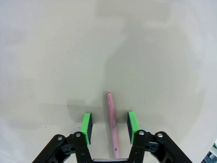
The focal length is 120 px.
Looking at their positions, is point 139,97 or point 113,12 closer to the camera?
point 113,12

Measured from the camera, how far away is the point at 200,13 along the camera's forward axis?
0.341 ft

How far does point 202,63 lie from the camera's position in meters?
0.13

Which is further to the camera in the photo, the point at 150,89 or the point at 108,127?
the point at 108,127

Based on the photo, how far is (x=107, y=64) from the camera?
0.13 m

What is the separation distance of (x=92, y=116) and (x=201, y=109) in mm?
178

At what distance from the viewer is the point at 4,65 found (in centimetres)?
12.6

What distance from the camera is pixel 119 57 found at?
0.13 metres

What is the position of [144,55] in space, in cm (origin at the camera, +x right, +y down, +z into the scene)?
(3.8, -3.4, 12.8)

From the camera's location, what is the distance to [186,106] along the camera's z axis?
0.520ft

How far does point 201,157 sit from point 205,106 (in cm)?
22.0

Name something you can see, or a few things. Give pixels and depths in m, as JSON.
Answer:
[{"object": "dark reddish-brown pen", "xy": [112, 126], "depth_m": 0.161}]

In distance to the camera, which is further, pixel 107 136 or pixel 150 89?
pixel 107 136

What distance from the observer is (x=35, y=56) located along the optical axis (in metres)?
0.12

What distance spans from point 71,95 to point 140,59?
0.300 feet

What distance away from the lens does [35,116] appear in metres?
0.16

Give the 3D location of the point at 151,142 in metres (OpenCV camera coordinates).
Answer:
(0.040, 0.053, 0.103)

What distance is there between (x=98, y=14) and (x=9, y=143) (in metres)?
0.31
